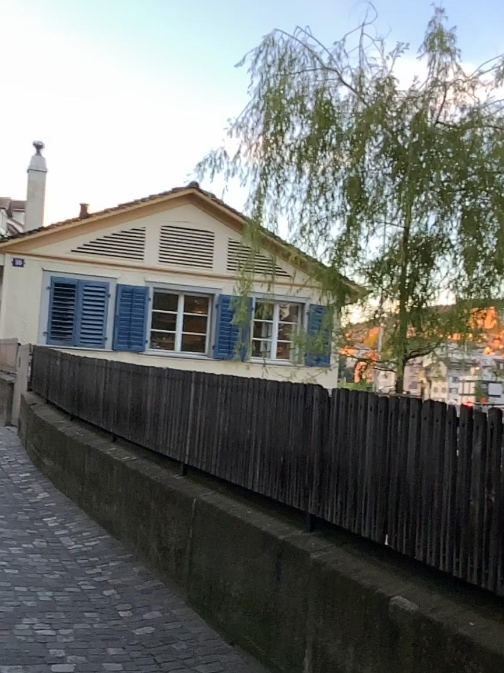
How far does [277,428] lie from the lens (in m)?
4.46

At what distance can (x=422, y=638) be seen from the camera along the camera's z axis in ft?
9.90

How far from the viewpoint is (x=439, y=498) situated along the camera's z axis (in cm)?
322

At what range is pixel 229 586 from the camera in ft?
15.2

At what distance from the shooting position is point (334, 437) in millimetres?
3952

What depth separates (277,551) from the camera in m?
4.19

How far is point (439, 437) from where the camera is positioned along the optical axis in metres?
3.27

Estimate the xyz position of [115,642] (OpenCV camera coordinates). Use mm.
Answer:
(-649, 1465, 4414)

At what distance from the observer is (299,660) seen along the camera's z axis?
12.6 feet

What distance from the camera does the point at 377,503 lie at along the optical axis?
3.60m
